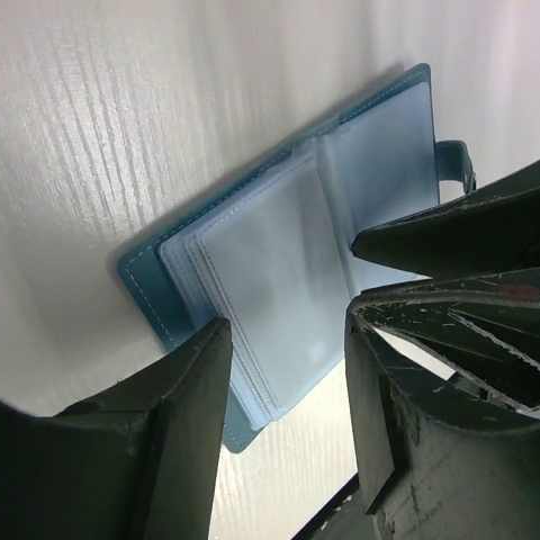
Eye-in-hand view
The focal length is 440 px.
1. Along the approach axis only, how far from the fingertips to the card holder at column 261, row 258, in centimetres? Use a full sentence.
The forward distance from the fingertips along the approach axis to the card holder at column 261, row 258 is 2.1 centimetres.
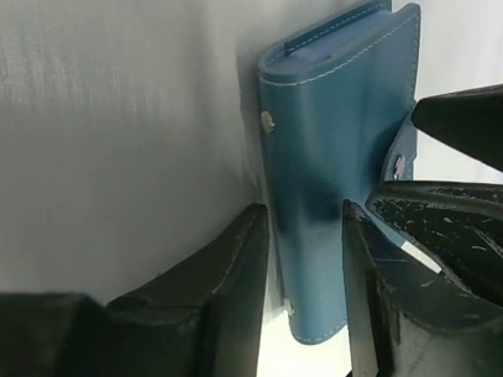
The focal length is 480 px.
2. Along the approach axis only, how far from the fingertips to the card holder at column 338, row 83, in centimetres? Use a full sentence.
The forward distance from the fingertips along the approach axis to the card holder at column 338, row 83 is 1.8 centimetres.
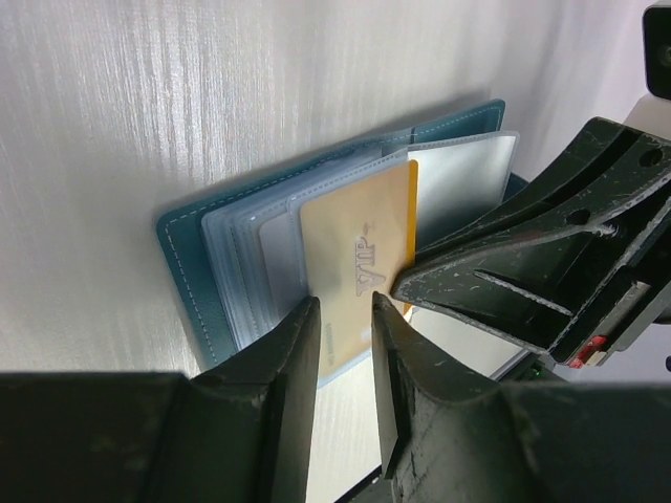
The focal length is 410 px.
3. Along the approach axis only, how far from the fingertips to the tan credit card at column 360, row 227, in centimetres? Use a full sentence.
The forward distance from the fingertips along the approach axis to the tan credit card at column 360, row 227 is 2.5 centimetres.
